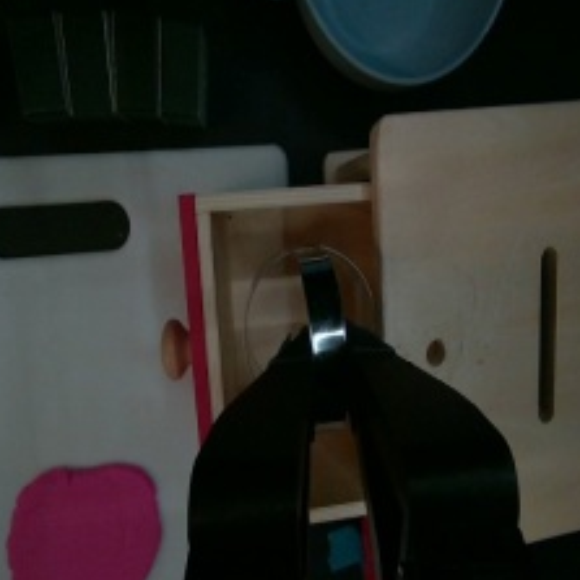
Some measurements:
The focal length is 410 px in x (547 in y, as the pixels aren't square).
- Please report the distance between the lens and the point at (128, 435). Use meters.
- About 0.292 meters
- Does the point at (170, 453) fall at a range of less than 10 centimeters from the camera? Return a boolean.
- False
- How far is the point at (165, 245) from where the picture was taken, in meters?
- About 0.284 meters
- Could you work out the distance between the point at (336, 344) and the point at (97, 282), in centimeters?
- About 22.1 centimeters
